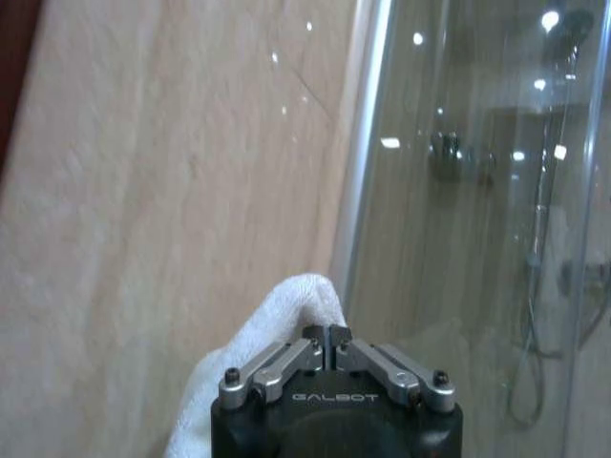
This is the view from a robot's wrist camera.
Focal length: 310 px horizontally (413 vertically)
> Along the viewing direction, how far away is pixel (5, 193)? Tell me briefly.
Pixel (5, 193) has a depth from the camera of 221 millimeters.
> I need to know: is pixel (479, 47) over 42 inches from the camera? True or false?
False
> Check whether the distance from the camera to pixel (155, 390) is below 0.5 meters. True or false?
True
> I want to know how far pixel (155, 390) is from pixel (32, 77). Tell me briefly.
The Euclidean distance from pixel (155, 390) to pixel (32, 77) measures 241 millimeters.
